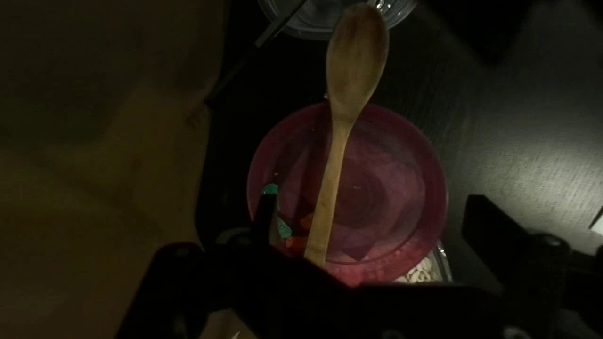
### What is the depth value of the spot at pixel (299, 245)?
362 millimeters

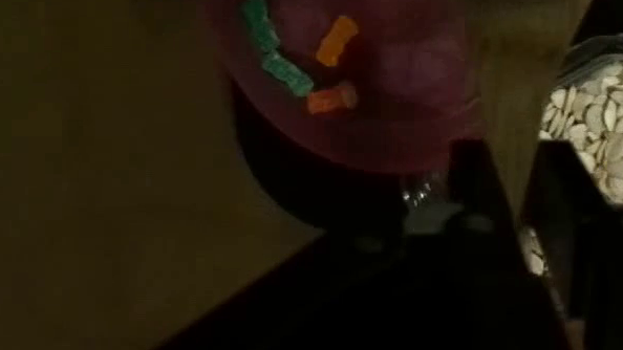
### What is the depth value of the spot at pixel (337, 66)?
401 millimeters

